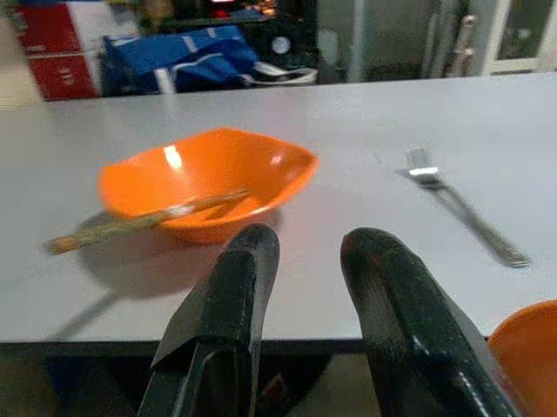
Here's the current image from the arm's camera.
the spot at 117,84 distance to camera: 898 millimeters
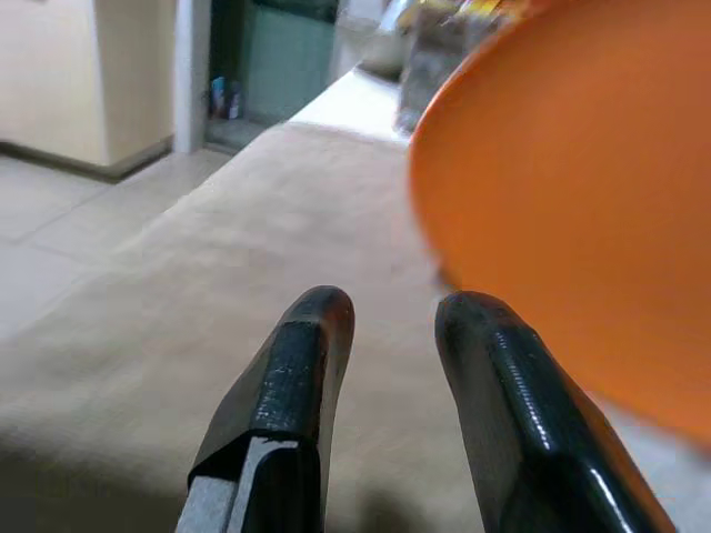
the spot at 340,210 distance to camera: 246 millimeters
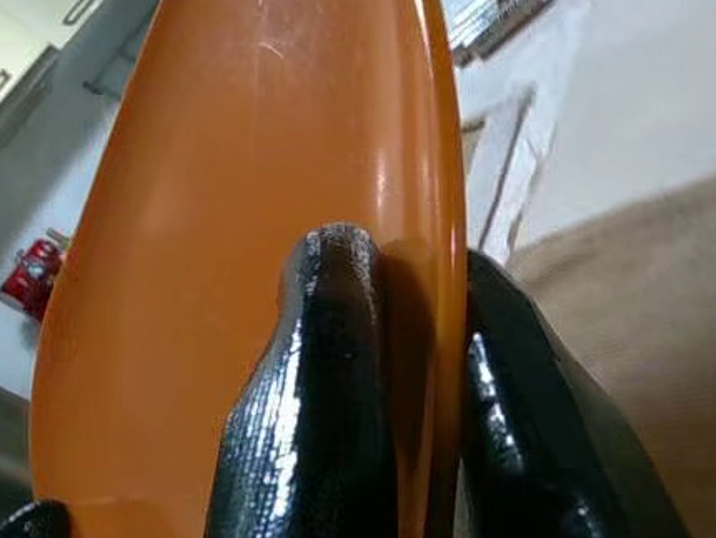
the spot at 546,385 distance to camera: 66 millimeters
